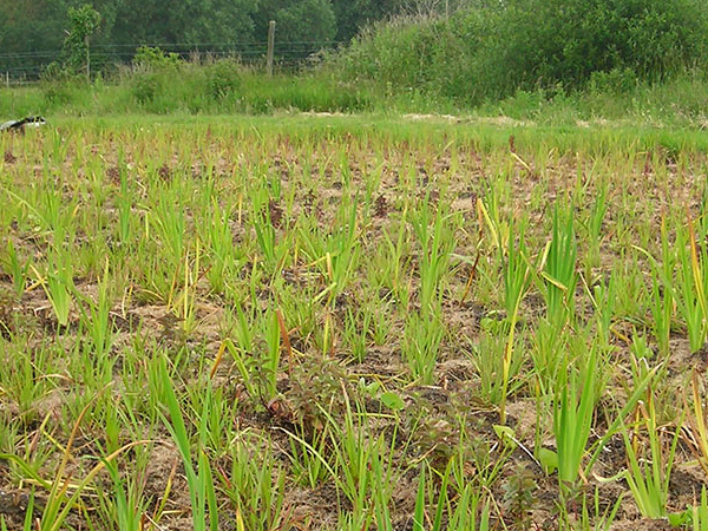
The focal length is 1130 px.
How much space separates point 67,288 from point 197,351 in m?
0.63

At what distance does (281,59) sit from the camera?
20.6 meters

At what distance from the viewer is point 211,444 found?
2.75 m

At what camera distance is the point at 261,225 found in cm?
447

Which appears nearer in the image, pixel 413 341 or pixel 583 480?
pixel 583 480

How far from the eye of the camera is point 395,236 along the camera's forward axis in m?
5.23

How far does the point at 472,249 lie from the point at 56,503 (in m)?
2.98

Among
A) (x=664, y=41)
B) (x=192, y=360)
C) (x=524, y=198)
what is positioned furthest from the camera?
(x=664, y=41)

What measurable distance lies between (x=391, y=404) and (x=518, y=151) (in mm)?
5241

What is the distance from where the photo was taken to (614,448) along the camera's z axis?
3155 millimetres

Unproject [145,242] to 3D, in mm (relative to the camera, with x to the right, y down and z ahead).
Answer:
(-910, -99, 4899)

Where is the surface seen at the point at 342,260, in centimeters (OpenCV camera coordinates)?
(-4, -2, 412)

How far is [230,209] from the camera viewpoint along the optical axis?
5477 millimetres

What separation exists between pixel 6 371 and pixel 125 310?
79 centimetres

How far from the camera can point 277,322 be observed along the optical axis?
3449mm

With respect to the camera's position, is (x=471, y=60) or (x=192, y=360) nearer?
(x=192, y=360)

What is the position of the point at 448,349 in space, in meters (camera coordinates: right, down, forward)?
(0.32, 0.29, 3.83)

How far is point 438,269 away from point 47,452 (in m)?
1.59

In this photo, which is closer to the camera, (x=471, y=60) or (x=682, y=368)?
(x=682, y=368)

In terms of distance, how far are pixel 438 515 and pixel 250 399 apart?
1.49 m

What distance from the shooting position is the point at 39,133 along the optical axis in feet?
30.3

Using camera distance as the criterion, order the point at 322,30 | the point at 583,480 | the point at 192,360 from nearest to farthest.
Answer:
the point at 583,480, the point at 192,360, the point at 322,30

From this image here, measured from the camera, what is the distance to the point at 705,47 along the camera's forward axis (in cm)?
1301
